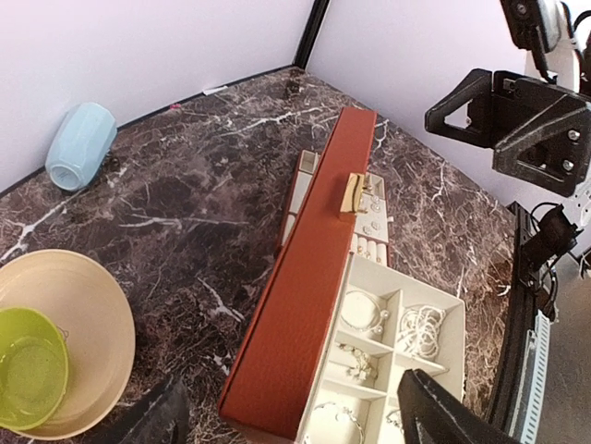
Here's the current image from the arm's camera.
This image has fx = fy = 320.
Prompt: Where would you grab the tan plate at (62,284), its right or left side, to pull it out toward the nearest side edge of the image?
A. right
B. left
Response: B.

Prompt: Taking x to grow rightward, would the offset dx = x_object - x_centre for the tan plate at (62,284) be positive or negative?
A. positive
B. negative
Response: B.

